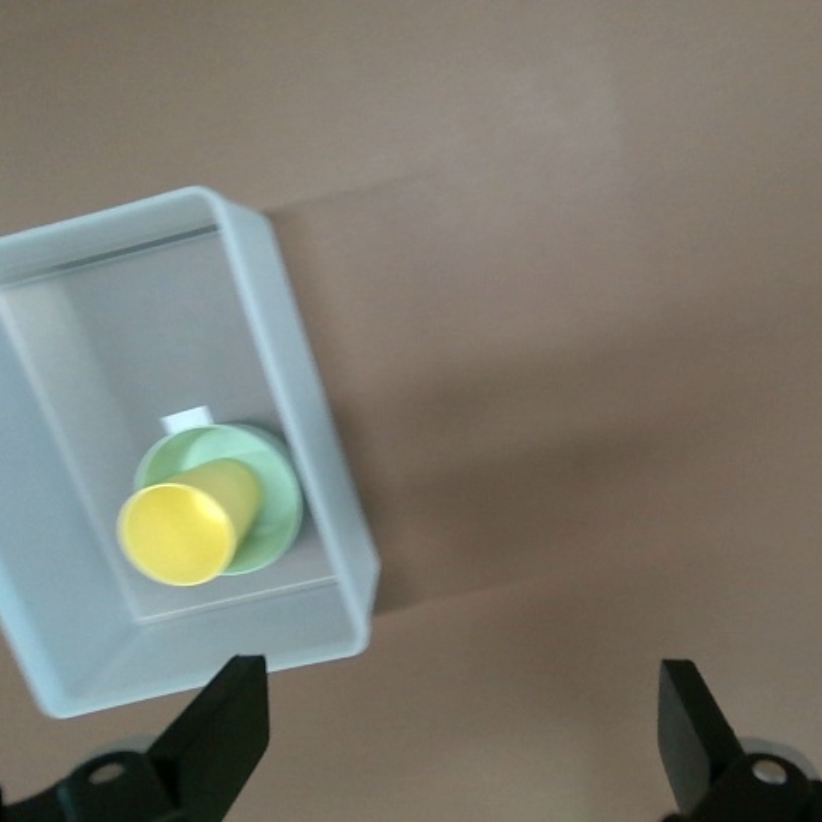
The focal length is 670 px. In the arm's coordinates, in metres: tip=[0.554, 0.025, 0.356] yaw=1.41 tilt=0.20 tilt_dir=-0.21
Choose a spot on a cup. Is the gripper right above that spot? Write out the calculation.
Cup: pixel (187, 524)
Where the gripper would land: (499, 365)
Gap right in the image: about -0.215 m
Gap up in the image: about -0.090 m
Image right, in the arm's axes = (cos(yaw), sin(yaw)) = (cos(1.41), sin(1.41)) = (0.160, 0.987)
Image up, in the arm's axes = (-sin(yaw), cos(yaw)) = (-0.987, 0.160)
Move = gap right * image right + gap up * image up = -0.215 * (0.160, 0.987) + (-0.090) * (-0.987, 0.160) = (0.054, -0.227) m
Goal = tip + move = (0.554, 0.025) + (0.054, -0.227) = (0.608, -0.202) m
Length of the move = sqrt(0.054^2 + (-0.227)^2) = 0.233 m
Lined up (within 0.02 m)? 0.233 >= 0.02, so no
